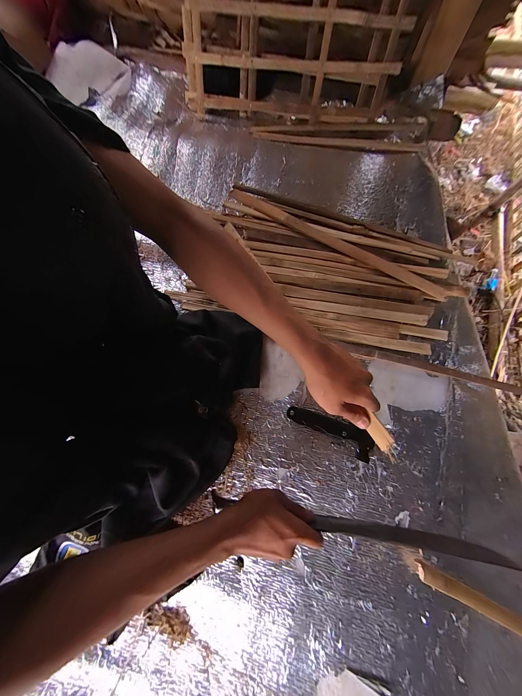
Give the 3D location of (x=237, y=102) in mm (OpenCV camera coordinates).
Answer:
(-67, -704, 670)

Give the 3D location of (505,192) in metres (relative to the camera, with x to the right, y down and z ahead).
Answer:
(1.452, -0.921, 1.387)

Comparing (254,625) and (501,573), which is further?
(501,573)

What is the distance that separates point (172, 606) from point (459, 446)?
0.576 m

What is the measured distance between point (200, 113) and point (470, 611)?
1266mm

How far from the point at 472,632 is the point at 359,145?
103.5 cm

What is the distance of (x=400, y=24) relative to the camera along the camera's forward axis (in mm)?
605

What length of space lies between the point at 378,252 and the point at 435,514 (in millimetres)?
509

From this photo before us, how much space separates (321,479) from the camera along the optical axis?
0.418 meters

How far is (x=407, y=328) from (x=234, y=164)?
590 mm

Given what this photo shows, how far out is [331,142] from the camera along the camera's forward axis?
649 mm

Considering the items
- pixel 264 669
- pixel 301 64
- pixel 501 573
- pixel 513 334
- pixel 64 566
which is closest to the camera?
pixel 64 566

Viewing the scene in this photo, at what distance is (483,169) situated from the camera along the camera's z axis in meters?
1.858

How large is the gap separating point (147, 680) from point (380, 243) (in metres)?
0.895

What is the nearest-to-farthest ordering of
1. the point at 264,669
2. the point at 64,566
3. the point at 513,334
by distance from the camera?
the point at 64,566 → the point at 264,669 → the point at 513,334

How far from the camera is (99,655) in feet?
1.232

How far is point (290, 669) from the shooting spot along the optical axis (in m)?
0.357

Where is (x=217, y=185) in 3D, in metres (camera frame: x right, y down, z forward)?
(-0.112, -0.422, 0.606)

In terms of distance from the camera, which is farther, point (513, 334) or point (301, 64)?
point (513, 334)

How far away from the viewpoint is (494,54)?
1.411 meters

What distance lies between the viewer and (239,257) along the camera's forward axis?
28.9cm

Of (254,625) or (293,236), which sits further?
(293,236)

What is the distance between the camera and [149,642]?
380 mm
